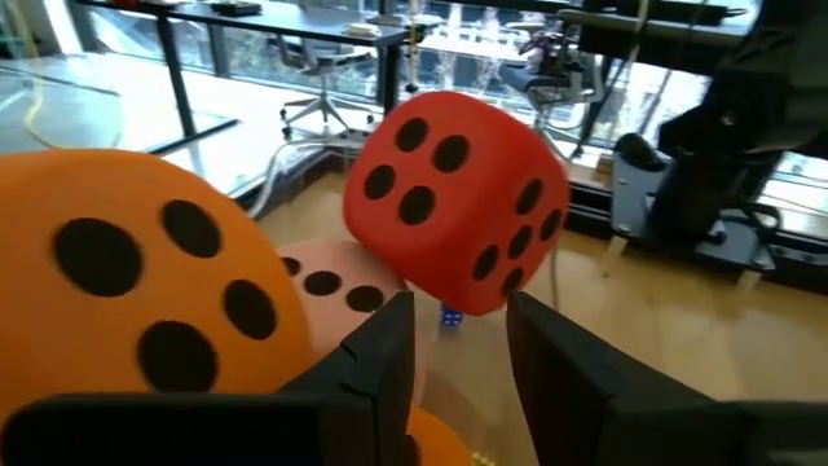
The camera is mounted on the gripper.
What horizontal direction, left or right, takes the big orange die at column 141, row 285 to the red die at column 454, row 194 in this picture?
right
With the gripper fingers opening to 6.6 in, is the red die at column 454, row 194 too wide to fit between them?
no
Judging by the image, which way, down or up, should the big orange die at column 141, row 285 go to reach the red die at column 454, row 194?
up
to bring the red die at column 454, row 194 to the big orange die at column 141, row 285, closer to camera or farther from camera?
closer
